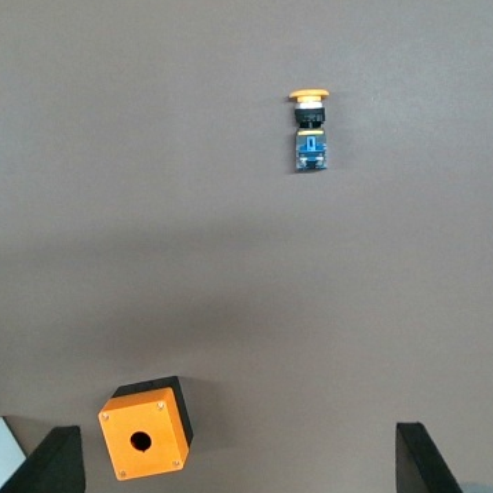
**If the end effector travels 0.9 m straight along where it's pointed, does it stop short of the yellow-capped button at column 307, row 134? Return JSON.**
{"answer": false}

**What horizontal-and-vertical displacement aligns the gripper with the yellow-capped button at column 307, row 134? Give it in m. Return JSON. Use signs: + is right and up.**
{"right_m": 0.046, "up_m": 0.121}

